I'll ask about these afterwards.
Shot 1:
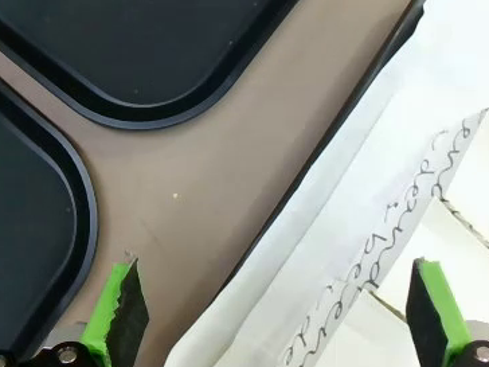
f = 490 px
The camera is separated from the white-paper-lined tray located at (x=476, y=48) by ten inches.
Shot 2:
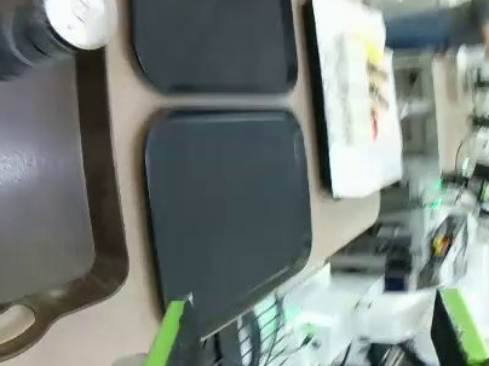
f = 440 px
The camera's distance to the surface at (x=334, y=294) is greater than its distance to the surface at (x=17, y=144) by twenty-seven inches.
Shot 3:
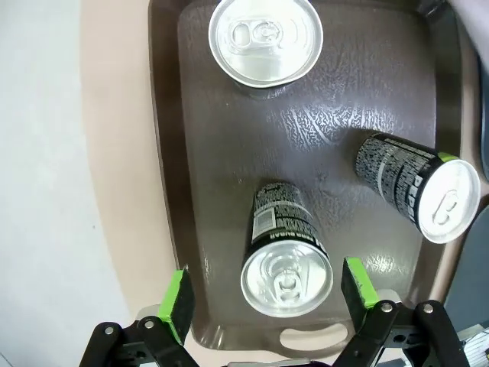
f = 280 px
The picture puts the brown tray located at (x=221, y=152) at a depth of ten inches.
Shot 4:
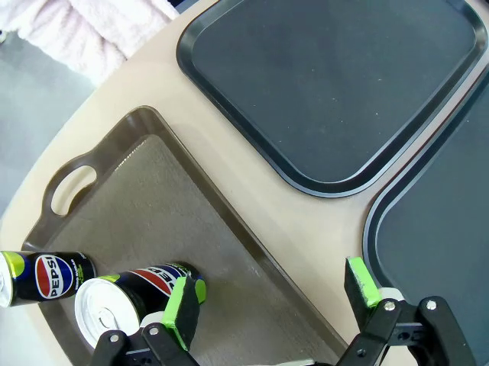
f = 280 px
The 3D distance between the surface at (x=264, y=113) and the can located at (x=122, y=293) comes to eight inches.
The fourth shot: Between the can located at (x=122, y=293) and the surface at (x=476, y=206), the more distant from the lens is the surface at (x=476, y=206).
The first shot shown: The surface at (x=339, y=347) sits eight inches from the camera.
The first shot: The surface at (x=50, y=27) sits ten inches from the camera.
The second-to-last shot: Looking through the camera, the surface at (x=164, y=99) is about nine inches away.
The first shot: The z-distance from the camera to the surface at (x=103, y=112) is ten inches.
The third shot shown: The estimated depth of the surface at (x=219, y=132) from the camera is nine inches.
